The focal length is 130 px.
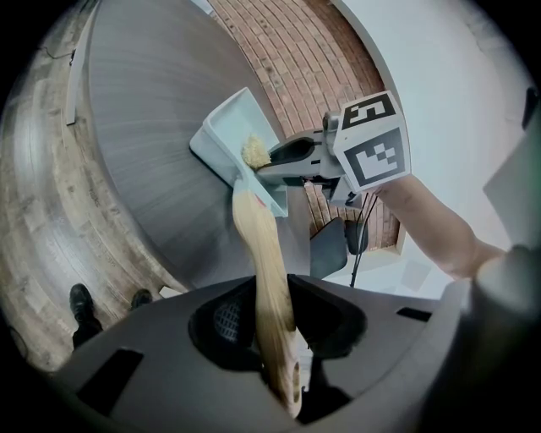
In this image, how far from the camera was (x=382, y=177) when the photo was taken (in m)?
0.103

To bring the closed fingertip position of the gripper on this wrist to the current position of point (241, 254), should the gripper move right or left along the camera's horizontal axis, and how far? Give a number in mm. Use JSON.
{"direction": "left", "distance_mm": 41}

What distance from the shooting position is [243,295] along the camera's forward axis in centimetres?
7.3

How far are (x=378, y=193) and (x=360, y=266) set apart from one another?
110.8 centimetres

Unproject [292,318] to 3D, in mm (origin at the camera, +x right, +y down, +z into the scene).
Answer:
(15, 74, 76)

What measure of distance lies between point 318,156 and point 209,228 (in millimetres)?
145

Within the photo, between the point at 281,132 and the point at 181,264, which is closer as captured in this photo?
the point at 181,264

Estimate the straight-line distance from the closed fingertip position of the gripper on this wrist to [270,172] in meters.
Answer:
0.131

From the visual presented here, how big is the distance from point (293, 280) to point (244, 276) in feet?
0.203

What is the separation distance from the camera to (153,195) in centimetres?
6.4

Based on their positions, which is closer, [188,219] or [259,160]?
[188,219]

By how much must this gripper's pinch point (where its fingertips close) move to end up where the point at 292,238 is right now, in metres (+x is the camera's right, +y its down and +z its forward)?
(0.044, 0.005, 0.208)

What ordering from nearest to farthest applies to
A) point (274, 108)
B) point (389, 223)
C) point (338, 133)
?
point (338, 133), point (274, 108), point (389, 223)

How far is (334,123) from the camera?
0.121 metres

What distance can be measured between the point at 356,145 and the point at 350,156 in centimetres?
1.1

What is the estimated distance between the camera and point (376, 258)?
91.2 centimetres

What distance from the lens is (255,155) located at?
0.173 meters

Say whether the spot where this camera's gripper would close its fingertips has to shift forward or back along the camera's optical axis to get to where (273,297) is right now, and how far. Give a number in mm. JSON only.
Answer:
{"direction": "back", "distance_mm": 30}

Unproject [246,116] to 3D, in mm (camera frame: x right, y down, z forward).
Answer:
(-49, -186, 204)

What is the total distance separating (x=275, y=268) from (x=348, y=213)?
944 mm

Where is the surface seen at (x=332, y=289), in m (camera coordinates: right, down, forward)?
(0.036, 0.044, 0.065)

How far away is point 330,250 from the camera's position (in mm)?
834

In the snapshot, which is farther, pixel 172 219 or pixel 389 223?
pixel 389 223

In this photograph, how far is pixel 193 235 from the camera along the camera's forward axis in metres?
0.087

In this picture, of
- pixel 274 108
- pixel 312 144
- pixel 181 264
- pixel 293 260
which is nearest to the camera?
pixel 181 264

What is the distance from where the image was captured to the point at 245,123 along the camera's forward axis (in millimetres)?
208

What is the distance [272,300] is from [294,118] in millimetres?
817
